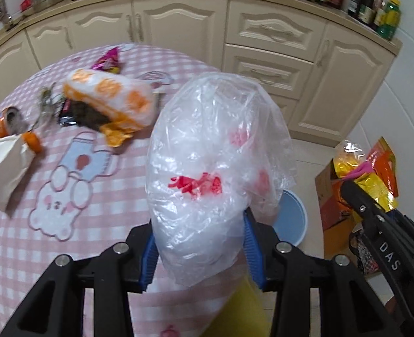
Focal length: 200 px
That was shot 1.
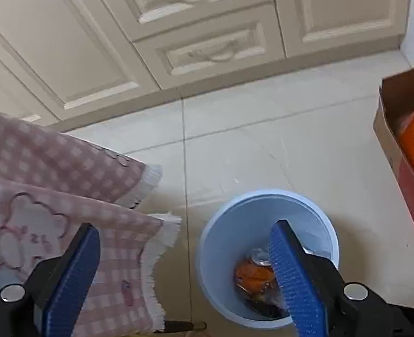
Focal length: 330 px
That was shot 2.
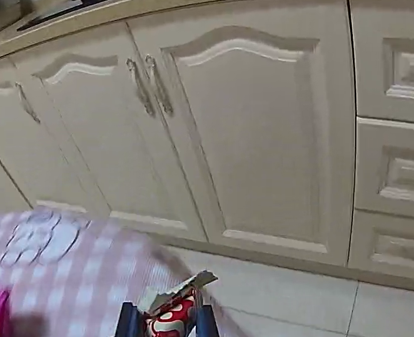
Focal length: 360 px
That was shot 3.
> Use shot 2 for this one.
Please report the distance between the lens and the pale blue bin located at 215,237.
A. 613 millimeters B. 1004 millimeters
A. 613 millimeters
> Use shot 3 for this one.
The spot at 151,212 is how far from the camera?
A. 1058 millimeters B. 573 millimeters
A. 1058 millimeters
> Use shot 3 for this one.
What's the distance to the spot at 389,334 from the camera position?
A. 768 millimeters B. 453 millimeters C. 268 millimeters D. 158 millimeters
A. 768 millimeters
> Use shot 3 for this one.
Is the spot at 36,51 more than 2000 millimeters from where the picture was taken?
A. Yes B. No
B. No
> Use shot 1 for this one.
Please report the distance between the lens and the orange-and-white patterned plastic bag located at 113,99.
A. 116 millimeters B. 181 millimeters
B. 181 millimeters
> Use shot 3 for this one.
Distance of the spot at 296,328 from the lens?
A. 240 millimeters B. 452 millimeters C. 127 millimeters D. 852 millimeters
D. 852 millimeters
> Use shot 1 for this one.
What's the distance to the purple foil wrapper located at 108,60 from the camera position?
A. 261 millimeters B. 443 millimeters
A. 261 millimeters
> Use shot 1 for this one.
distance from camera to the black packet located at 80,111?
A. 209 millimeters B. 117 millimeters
A. 209 millimeters
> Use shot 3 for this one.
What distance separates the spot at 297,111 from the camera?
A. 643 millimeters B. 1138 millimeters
A. 643 millimeters
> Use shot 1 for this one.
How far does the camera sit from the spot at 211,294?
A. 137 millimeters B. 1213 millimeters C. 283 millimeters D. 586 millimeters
A. 137 millimeters
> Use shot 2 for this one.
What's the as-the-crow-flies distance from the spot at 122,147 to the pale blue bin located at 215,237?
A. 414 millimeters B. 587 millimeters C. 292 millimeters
B. 587 millimeters
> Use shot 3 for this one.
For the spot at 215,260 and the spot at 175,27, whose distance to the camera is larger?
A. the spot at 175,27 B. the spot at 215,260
B. the spot at 215,260
